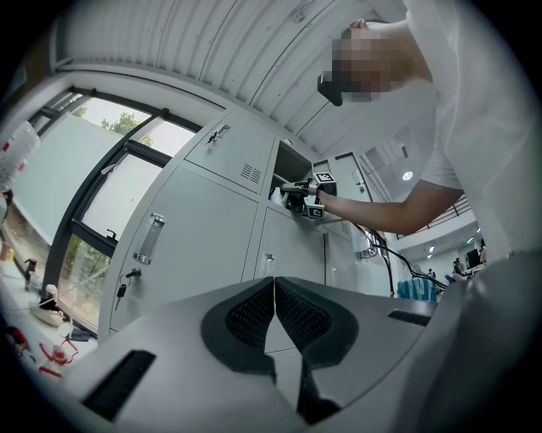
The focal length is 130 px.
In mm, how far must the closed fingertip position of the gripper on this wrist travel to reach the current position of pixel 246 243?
233

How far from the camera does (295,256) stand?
402 mm

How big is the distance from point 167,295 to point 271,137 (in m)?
0.735

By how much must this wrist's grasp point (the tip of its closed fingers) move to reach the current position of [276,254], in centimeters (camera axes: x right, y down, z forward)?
(0.6, 6.1, 25.5)

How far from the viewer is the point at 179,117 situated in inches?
44.88

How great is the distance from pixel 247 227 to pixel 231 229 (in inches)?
1.85

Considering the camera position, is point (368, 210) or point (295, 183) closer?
point (368, 210)

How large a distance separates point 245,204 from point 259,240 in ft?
0.377

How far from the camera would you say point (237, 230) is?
0.328 m

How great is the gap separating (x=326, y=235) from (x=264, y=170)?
1.238ft

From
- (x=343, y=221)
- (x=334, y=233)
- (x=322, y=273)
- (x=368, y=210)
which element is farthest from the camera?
(x=343, y=221)

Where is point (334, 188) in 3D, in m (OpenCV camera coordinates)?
(0.221, -0.098, 0.415)

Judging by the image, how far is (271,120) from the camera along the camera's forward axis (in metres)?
1.421

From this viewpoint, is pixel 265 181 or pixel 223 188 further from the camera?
pixel 265 181

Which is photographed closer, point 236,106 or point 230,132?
point 230,132

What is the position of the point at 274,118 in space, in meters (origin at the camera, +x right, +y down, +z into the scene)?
(0.040, -1.279, 1.435)

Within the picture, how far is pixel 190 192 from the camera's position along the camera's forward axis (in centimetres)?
29.3

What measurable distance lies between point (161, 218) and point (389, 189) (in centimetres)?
664.8

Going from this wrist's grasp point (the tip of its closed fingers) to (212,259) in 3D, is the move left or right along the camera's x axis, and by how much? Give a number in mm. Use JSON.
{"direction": "left", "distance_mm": 143}

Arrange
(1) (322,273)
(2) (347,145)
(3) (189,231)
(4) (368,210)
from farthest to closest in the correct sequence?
(2) (347,145)
(1) (322,273)
(4) (368,210)
(3) (189,231)

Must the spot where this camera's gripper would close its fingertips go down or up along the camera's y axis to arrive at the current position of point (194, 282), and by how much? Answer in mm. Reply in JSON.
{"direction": "down", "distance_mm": 87}

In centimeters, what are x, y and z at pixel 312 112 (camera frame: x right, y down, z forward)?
(51.0, -128.6, 129.0)

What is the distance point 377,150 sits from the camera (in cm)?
309.8

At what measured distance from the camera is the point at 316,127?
1449 mm

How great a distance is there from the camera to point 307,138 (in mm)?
1612

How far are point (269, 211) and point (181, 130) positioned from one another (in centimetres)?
168.2

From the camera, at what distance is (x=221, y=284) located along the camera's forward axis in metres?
0.256
